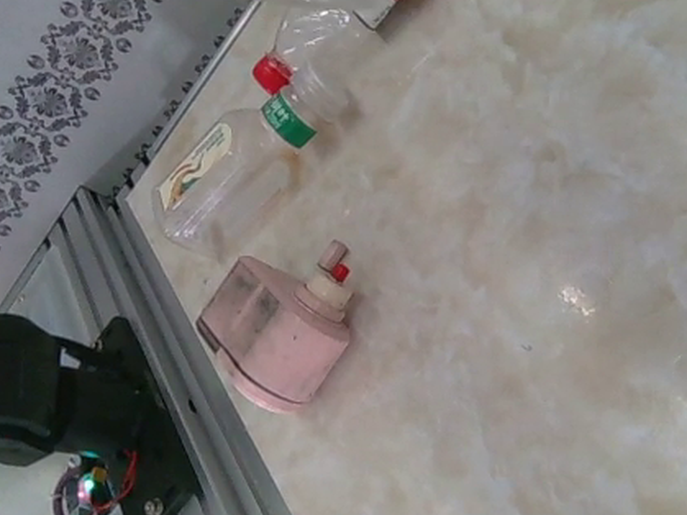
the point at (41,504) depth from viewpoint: 58.2 centimetres
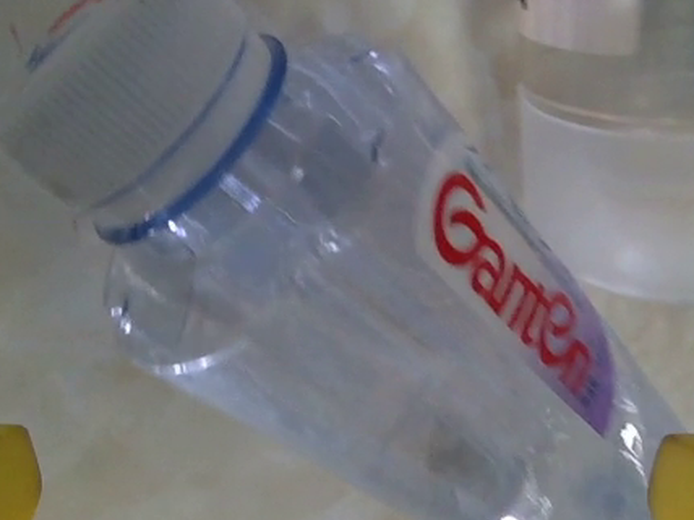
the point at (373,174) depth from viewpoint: 7.3 centimetres
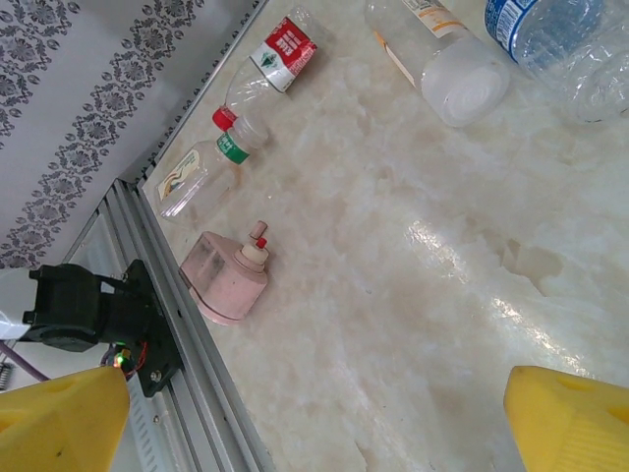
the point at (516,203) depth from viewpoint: 28.5 centimetres
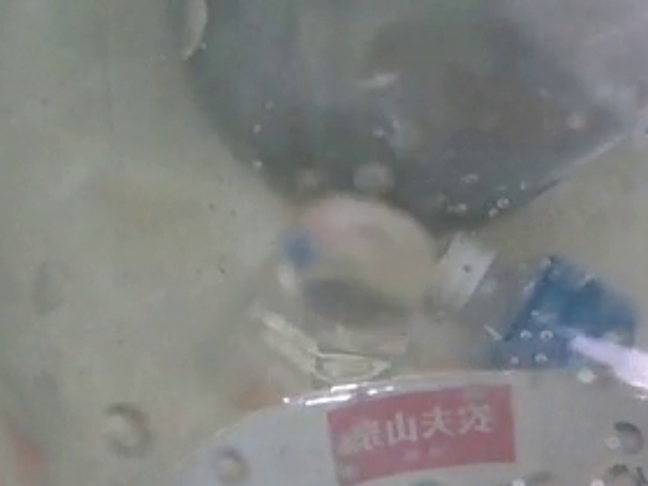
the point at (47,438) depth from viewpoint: 37.3 centimetres
